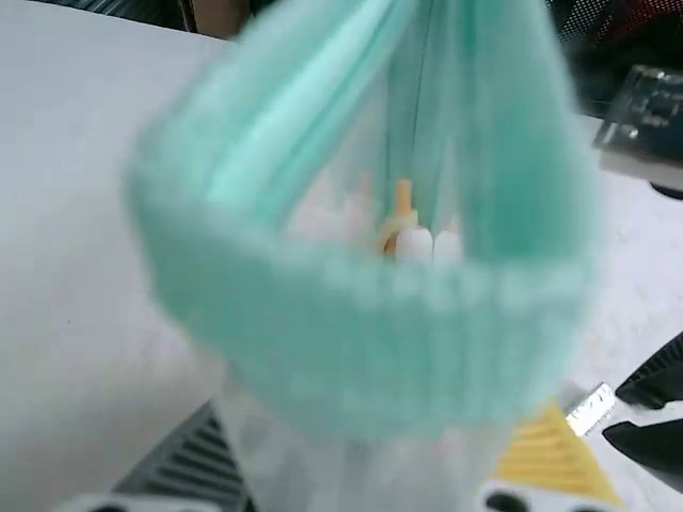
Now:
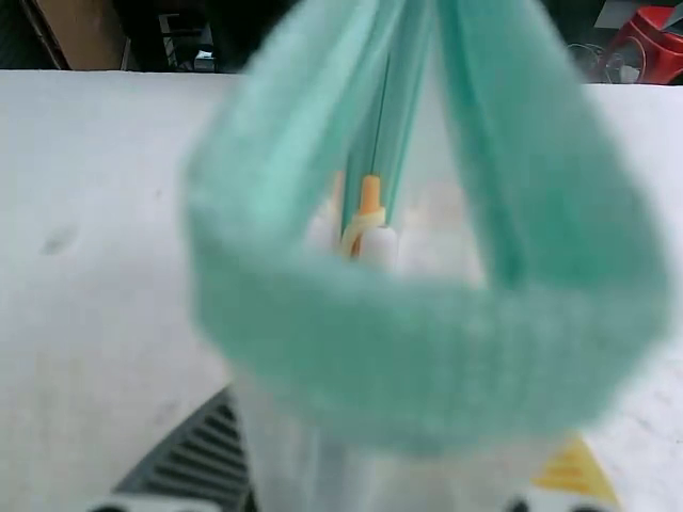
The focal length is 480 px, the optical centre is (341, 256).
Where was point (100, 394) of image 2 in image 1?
[193, 346]
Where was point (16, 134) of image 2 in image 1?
[155, 87]
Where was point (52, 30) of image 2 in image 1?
out of view
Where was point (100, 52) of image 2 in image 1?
[225, 23]
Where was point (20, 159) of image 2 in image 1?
[156, 111]
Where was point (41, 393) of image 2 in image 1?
[141, 331]
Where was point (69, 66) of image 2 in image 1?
[196, 31]
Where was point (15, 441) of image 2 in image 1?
[110, 370]
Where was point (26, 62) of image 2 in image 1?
[159, 19]
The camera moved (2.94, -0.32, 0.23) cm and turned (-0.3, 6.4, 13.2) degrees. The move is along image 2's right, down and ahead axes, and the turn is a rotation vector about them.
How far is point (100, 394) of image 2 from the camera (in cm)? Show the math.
Match in image 1: (193, 346)
Lens distortion: small
Without the rotation = (193, 346) rotated by (0.3, -6.4, -13.2) degrees = (158, 386)
Parallax in x = 158 - 100 = 58 px
Pixels from centre = 158 - 341 = -183 px
Depth = (focal length · move right - pixels from centre · move ahead) / parallax = (480 · 2.94 - (-183) · 0.23) / 58 = (1411.2 - (-42.09)) / 58 = 1453.29 / 58 = 25.1 cm
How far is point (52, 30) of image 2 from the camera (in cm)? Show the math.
Match in image 1: out of view, so can't triangulate
Depth ≈ 90.9 cm
